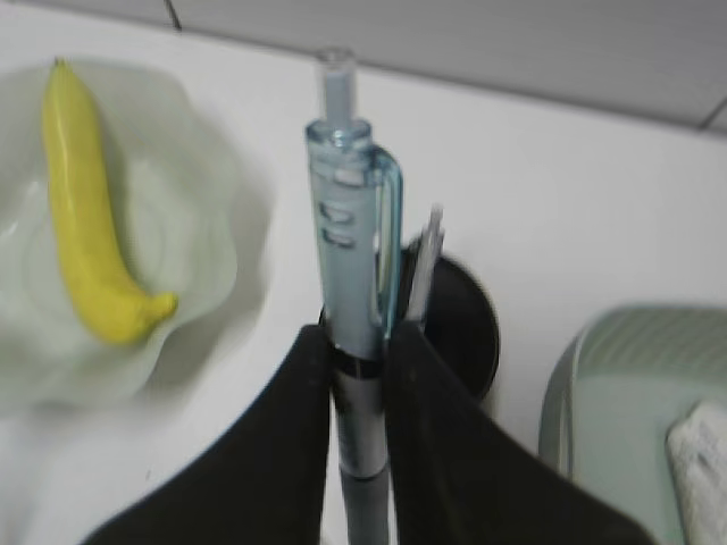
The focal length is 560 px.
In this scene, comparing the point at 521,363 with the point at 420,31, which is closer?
the point at 521,363

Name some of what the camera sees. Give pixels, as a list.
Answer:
- clear blue pen [351,342]

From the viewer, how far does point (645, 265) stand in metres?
0.363

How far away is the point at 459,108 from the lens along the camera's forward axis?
407 millimetres

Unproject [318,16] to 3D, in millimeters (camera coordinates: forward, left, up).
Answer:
(395, 33, 166)

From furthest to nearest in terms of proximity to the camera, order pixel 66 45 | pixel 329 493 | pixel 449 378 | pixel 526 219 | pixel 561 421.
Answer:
pixel 66 45, pixel 526 219, pixel 329 493, pixel 561 421, pixel 449 378

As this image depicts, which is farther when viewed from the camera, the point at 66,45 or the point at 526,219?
the point at 66,45

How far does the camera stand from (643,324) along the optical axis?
282 mm

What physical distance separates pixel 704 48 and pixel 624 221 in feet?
0.374

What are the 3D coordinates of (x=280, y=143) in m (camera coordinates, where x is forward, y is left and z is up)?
(0.392, 0.060, 0.076)

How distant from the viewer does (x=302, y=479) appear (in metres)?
0.067

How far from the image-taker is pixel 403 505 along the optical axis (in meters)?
0.094

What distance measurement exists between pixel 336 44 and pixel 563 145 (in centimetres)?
18.0

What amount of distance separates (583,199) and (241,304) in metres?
0.237

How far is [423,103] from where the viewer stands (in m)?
0.408

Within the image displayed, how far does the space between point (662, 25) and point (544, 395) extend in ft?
0.757

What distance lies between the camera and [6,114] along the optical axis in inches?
14.46

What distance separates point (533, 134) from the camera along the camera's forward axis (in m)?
0.399
